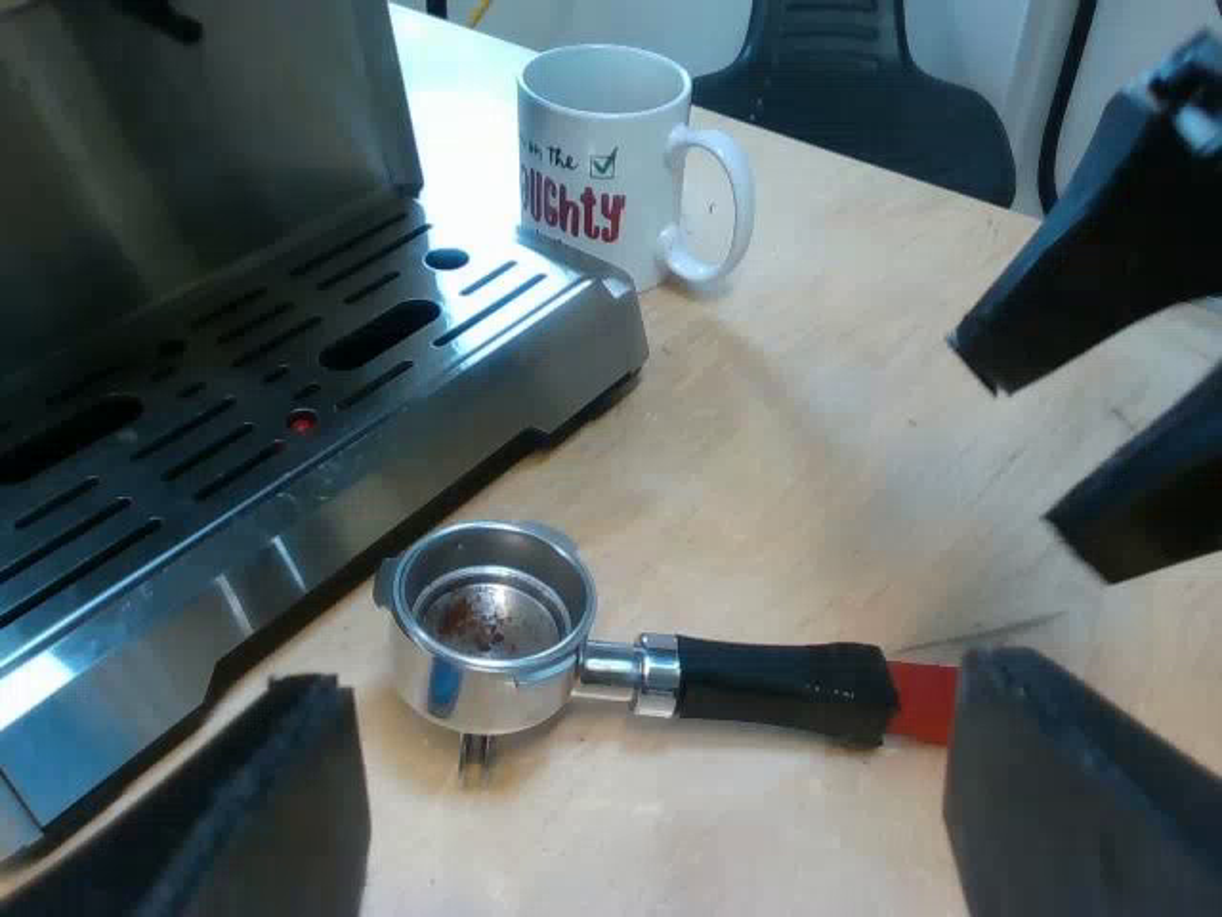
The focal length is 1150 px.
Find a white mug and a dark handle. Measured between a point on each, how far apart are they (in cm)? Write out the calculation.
White mug: pixel (604, 134), depth ≈ 51.4 cm
Dark handle: pixel (829, 688), depth ≈ 36.0 cm
Difference across the image ≈ 23.1 cm
Depth difference = 51.4 - 36.0 = 15.4 cm
Straight-line distance = √(difference across the image² + depth difference²) = √(23.1² + 15.4²) = 27.8 cm
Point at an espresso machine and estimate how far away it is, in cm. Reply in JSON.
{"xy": [264, 362], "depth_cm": 42.6}
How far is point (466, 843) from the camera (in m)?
0.346
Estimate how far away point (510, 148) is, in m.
0.688
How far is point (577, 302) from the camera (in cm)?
46.7
